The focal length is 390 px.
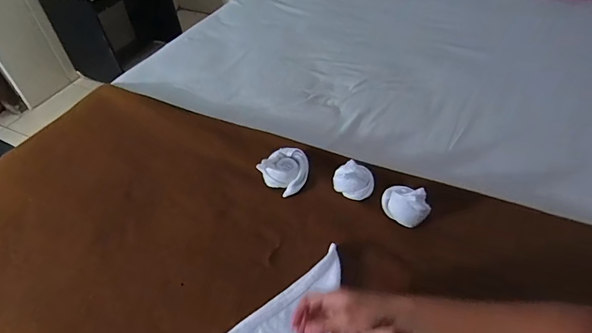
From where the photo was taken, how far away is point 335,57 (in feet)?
3.46

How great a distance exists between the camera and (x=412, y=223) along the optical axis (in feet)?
2.07

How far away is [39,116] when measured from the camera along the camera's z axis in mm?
2095

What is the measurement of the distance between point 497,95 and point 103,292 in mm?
998

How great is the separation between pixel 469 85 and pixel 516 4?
1.701ft

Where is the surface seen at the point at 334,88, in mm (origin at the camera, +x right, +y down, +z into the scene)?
(93, -192, 970)

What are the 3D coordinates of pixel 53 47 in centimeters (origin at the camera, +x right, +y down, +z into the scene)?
(-127.5, -62.6, 202.9)

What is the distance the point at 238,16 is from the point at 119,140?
26.18 inches

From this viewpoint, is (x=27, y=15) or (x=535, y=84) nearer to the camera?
(x=535, y=84)

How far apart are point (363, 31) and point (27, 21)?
5.591 feet

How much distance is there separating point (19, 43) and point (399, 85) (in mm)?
1906

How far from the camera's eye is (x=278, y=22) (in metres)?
1.25

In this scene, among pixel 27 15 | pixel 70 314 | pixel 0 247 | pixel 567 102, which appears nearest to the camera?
pixel 70 314

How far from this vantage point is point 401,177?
27.84 inches

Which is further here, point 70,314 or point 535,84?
point 535,84

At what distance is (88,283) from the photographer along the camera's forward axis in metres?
0.58

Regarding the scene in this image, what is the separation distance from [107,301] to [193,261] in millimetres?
134

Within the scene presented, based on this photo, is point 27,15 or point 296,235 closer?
point 296,235

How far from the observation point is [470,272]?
1.903ft

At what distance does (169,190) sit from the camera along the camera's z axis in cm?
70.1

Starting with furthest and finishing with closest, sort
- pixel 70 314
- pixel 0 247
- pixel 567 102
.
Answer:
pixel 567 102
pixel 0 247
pixel 70 314

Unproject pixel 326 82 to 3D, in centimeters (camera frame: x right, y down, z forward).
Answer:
(7.7, -21.0, 98.7)

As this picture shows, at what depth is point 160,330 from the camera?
54.4 centimetres
